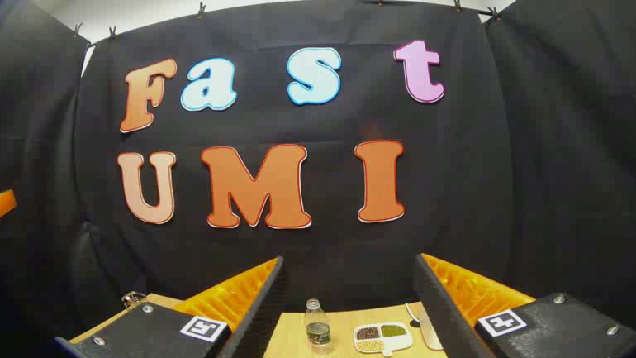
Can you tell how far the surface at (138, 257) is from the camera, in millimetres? 879 millimetres.
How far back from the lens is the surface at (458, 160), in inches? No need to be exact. 34 inches.
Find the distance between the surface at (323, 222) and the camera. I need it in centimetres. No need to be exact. 88 centimetres.
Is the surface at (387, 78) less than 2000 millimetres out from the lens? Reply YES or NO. YES.
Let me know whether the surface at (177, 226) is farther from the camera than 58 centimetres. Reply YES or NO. YES.
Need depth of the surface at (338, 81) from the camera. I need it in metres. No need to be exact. 0.88 metres.
